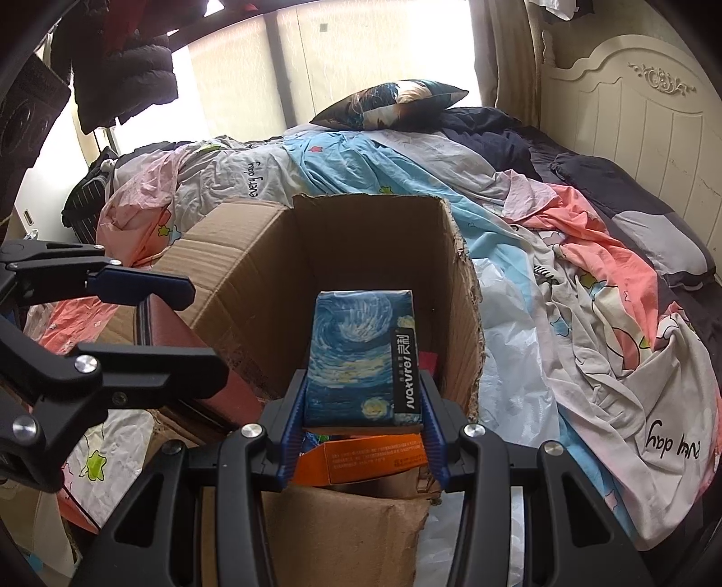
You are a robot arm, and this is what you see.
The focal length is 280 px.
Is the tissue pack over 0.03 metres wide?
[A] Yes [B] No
[A]
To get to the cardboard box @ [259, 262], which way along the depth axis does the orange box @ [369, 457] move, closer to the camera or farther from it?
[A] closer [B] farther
[B]
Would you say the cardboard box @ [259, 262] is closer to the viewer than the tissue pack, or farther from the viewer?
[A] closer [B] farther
[B]
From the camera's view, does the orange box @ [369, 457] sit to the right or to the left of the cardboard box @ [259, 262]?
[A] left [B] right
[B]
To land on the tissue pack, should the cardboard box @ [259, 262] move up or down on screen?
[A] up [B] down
[B]
